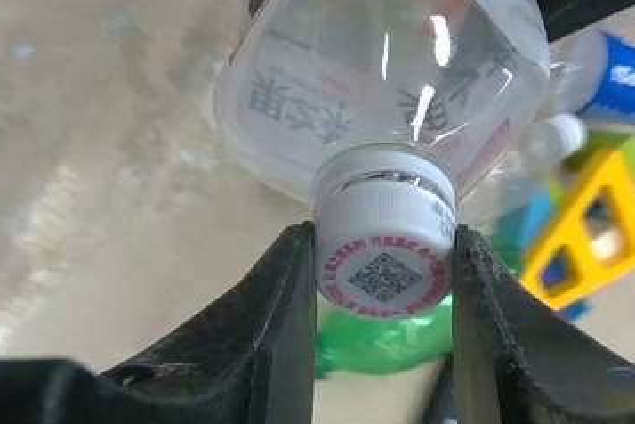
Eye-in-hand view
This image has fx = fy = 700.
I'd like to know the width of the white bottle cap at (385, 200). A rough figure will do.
Approx. 3 centimeters.
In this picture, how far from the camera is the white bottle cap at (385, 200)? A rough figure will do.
Approx. 14 centimeters.
